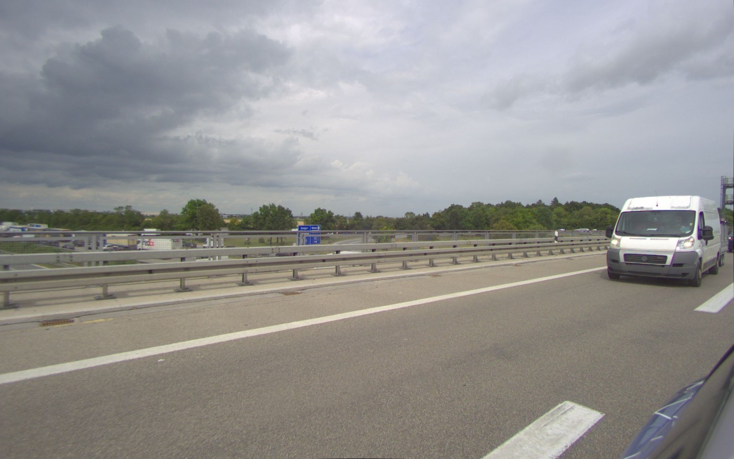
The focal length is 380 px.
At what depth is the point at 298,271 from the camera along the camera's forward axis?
1053cm

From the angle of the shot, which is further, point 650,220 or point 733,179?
point 733,179

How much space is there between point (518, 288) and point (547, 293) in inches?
30.3

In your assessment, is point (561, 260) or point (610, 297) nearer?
point (610, 297)

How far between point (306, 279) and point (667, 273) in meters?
9.20

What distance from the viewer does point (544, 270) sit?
12.7 m

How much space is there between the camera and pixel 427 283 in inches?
384

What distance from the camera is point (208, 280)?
28.8 ft

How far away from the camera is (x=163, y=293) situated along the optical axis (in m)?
7.36

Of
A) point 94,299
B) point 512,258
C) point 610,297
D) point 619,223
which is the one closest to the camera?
point 94,299

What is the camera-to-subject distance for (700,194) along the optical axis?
34.9 ft

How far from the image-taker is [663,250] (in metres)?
9.82

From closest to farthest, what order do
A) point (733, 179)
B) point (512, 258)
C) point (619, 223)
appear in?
1. point (619, 223)
2. point (512, 258)
3. point (733, 179)

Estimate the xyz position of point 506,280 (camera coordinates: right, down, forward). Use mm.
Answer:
(3984, 1457, 10447)

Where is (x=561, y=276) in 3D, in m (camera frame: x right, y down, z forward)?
(5.85, 1.46, 11.15)

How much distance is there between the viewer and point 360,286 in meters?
9.12

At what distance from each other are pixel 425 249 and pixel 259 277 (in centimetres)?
542

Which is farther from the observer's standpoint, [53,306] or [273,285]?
[273,285]

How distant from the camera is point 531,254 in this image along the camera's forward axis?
18.1m

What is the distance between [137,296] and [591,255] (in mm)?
20317

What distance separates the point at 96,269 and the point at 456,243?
10.7 m

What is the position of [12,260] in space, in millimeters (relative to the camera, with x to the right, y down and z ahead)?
(-5636, 547, 6114)

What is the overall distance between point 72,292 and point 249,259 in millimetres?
3254
